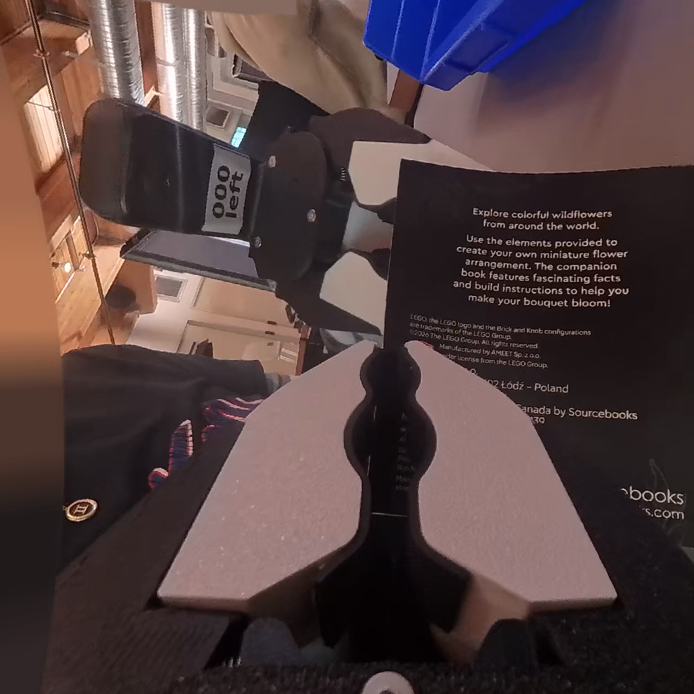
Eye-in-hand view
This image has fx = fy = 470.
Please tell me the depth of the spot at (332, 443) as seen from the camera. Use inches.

3.6 in

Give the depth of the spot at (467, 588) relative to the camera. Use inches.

2.5 in

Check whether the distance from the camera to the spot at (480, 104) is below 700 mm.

yes

